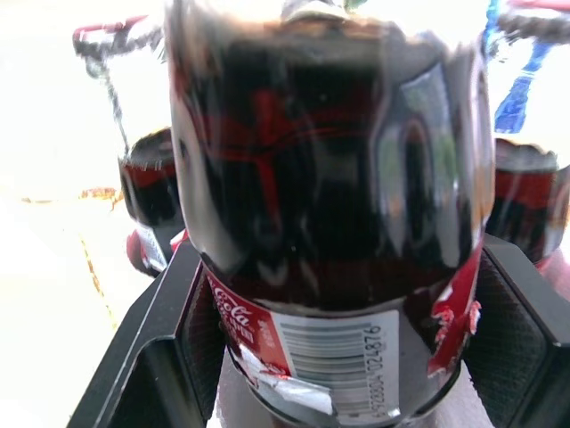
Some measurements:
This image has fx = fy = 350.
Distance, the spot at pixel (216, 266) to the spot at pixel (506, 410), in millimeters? 57mm.
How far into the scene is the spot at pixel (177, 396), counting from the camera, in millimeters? 60mm.
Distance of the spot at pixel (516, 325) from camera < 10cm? Yes.
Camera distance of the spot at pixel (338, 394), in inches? 2.4in.
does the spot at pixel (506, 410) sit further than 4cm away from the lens Yes.
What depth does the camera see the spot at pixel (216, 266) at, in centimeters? 5.7cm.
